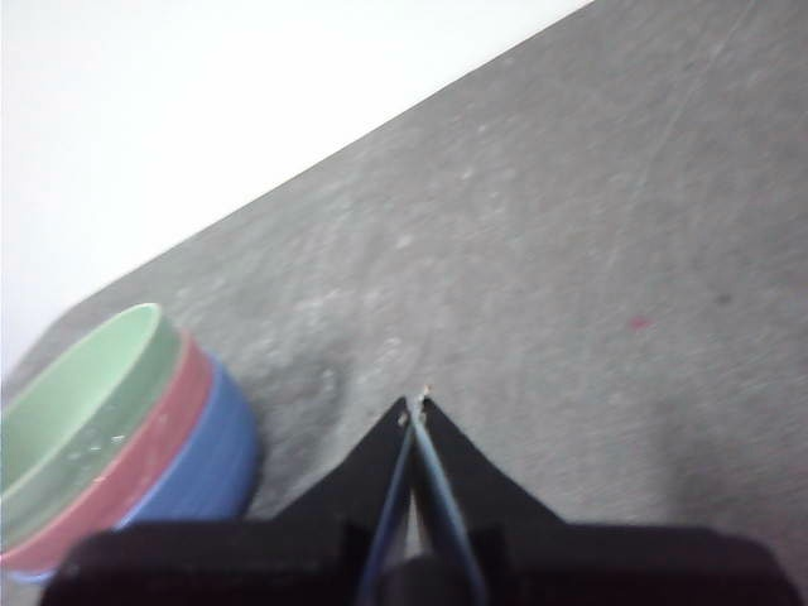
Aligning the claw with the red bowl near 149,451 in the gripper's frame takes 12 cm to the left and 9 cm down.
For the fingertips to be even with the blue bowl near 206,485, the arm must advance 13 cm.
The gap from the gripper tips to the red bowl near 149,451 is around 19 cm.
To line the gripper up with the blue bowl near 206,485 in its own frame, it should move 11 cm to the left and 12 cm down.
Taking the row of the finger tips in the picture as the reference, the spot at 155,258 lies above it.
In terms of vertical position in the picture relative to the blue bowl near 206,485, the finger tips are further up.
